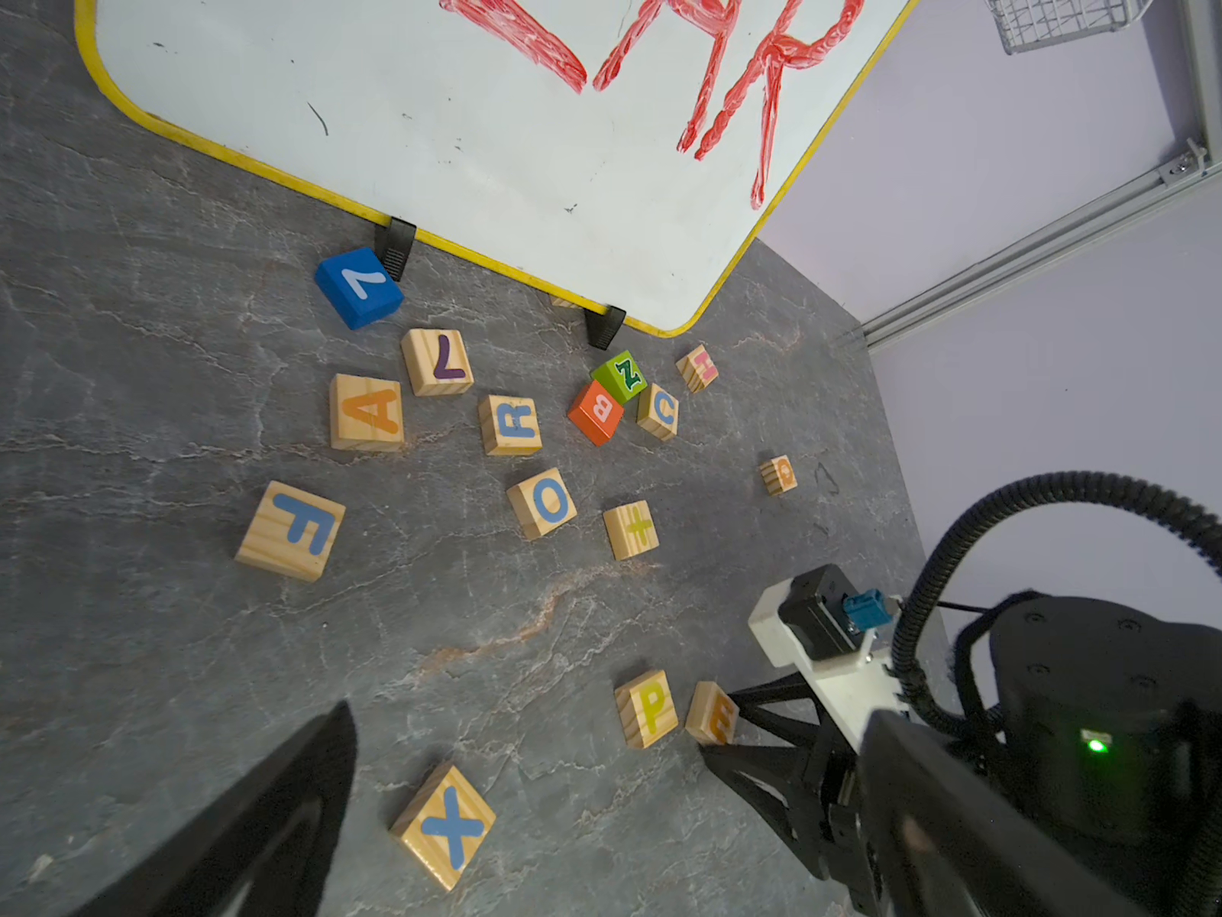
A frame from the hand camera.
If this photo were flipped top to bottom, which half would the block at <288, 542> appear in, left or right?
Left.

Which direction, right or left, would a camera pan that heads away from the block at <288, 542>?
Right.

